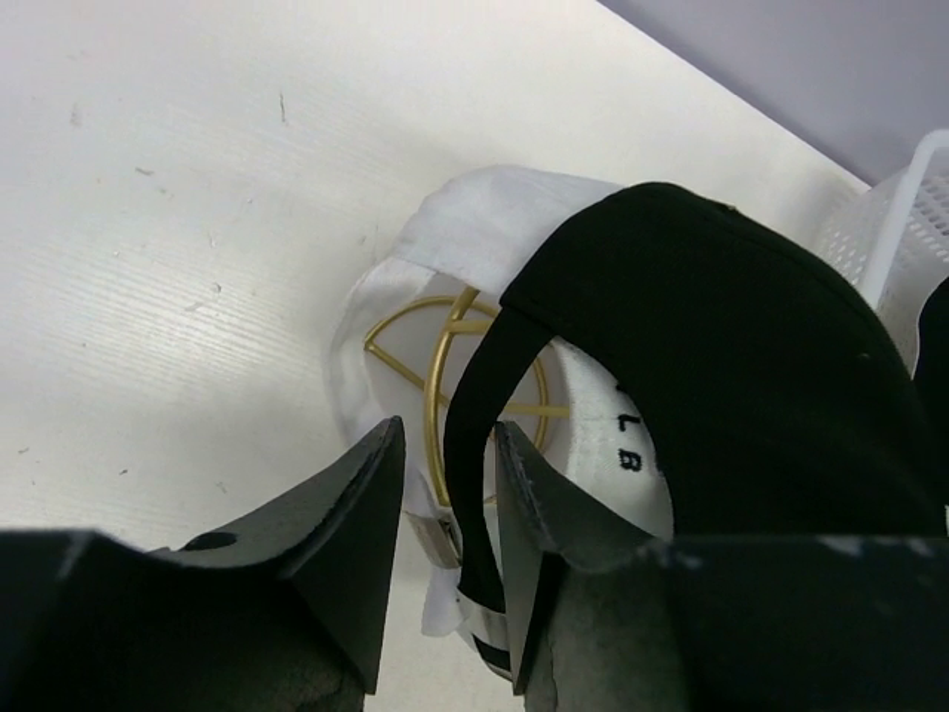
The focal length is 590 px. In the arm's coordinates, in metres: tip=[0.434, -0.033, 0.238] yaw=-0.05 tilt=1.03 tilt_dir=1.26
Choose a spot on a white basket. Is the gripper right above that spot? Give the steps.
White basket: pixel (887, 241)
Spot straight below the gripper: (451, 429)
Offset right in the picture ≈ 0.364 m
Offset up in the picture ≈ 0.128 m
Picture right, in the arm's axes = (cos(yaw), sin(yaw)) = (cos(-0.05), sin(-0.05)) = (0.999, -0.050)
Picture up, in the arm's axes = (-sin(yaw), cos(yaw)) = (0.050, 0.999)
Move = offset right · picture right + offset up · picture up = 0.364 · (0.999, -0.050) + 0.128 · (0.050, 0.999) = (0.370, 0.110) m
Target = tip + move = (0.434, -0.033) + (0.370, 0.110) = (0.804, 0.077) m
Length of the move = √(0.370² + 0.110²) = 0.386 m
Lined up (within 0.02 m)? 0.386 ≥ 0.02, so no
